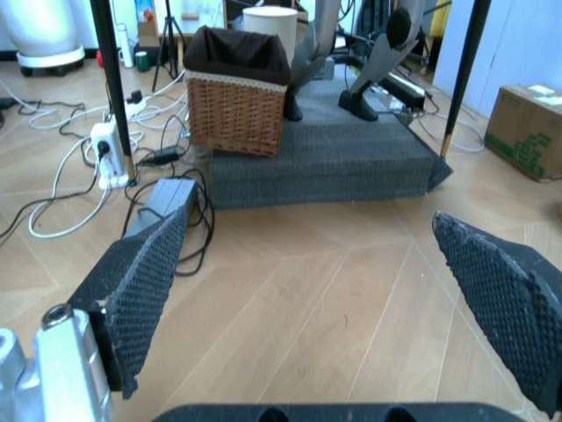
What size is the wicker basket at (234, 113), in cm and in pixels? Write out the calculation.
Physical size ≈ 28.7 cm
Edges: (189, 108), (281, 120)
Size in pixels = √((281 - 189)² + (120 - 108)²) = 93 px
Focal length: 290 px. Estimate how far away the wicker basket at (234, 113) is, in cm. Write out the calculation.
Depth = focal length × physical size / size in pixels = 290 × 28.7 / 93 = 89.5 cm
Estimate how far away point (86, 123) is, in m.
1.43
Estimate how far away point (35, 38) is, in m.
1.83
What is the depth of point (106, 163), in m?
1.02
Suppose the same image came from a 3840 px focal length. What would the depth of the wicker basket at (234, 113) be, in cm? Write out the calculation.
Depth = focal length × physical size / size in pixels = 3840 × 28.7 / 93 = 1185.0 cm
